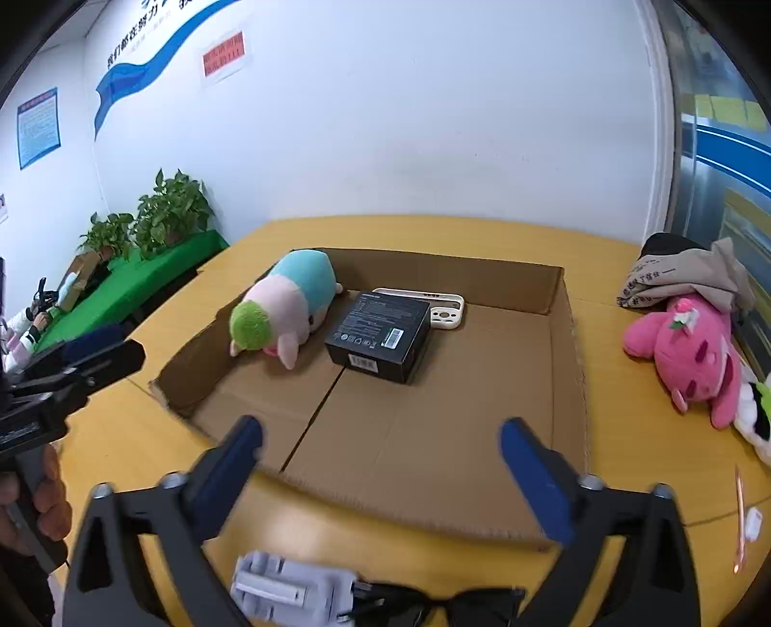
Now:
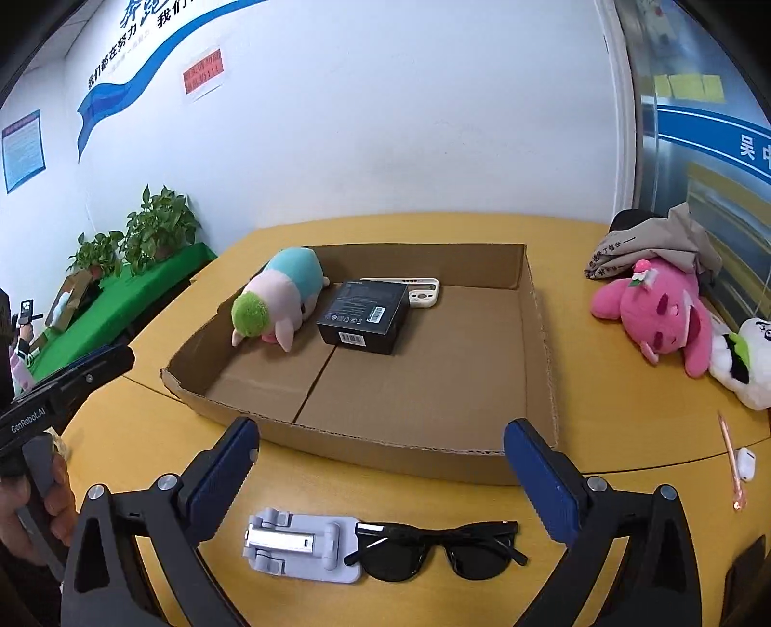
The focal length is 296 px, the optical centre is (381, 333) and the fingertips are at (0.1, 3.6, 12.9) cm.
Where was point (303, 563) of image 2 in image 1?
[293, 614]
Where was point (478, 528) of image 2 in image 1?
[483, 594]
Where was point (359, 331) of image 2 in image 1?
[371, 357]
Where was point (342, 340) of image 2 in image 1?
[352, 362]
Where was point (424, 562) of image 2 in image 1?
[423, 622]
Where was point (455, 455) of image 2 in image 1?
[473, 530]
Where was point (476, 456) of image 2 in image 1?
[497, 534]
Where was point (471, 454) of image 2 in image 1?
[490, 533]
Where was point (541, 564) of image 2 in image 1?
out of view
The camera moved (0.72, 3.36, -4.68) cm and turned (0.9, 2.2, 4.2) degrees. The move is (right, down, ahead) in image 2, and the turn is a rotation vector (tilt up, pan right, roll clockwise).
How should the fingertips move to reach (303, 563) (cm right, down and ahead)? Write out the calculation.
Match in image 1: (293, 614)
Lens distortion: too large to triangulate
Estimated depth ≈ 18.6 cm
Right of the camera ≈ -6.5 cm
Down from the camera ≈ 19.3 cm
From the fingertips = (right, down, depth) − fingertips = (-6.5, 19.3, 18.6) − (0.1, 3.6, 12.9) = (-6.6, 15.7, 5.7) cm
Would closing now pinch that exact spot? no
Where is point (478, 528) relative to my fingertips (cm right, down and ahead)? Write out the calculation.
Match in image 1: (483, 594)
Lens distortion: too large to triangulate
Estimated depth ≈ 19.2 cm
Right of the camera ≈ 7.8 cm
Down from the camera ≈ 15.8 cm
From the fingertips = (right, down, depth) − fingertips = (7.8, 15.8, 19.2) − (0.1, 3.6, 12.9) = (7.7, 12.2, 6.3) cm
Would closing now pinch that exact spot? no
